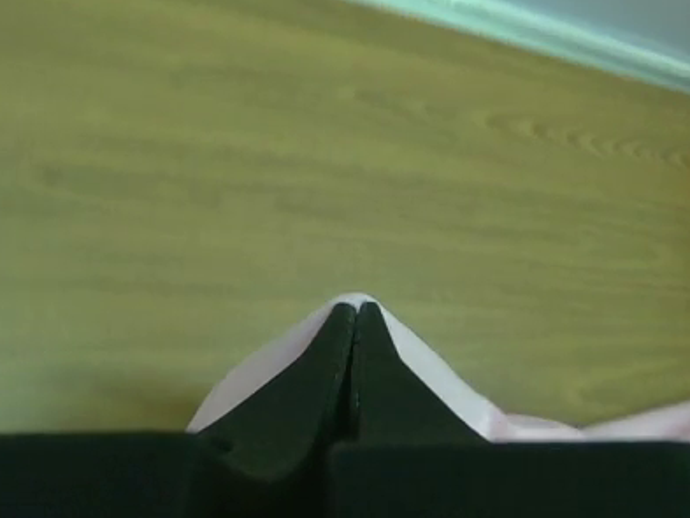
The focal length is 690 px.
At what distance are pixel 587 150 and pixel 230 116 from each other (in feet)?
0.803

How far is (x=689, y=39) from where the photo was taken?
1.629 feet

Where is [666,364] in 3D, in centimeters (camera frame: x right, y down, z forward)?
(21.1, 6.9, 44.0)

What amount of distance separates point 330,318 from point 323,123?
263 millimetres

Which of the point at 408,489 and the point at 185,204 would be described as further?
the point at 185,204

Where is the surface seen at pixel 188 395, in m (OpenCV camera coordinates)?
(-0.072, 0.063, 0.324)

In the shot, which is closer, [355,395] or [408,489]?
[408,489]

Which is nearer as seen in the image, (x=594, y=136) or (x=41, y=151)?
(x=41, y=151)

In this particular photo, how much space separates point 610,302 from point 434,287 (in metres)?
0.130

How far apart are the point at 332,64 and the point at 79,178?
0.509 ft

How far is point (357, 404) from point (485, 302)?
31.7 centimetres

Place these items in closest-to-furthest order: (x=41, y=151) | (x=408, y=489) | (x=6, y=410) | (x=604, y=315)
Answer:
(x=408, y=489) → (x=6, y=410) → (x=41, y=151) → (x=604, y=315)

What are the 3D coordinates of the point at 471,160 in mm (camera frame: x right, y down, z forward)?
(78, -61, 418)

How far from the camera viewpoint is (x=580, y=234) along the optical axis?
1.439ft

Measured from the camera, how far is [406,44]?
0.420 metres

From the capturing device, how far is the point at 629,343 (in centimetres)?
43.2

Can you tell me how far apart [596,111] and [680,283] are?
0.133 m

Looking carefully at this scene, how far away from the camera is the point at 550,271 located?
422mm

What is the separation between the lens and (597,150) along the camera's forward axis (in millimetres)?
463

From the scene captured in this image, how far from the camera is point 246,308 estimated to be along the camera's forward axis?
34.4 cm

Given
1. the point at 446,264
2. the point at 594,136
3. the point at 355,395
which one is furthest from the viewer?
the point at 594,136

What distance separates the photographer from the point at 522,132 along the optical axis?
440 mm

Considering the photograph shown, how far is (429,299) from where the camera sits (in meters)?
0.384
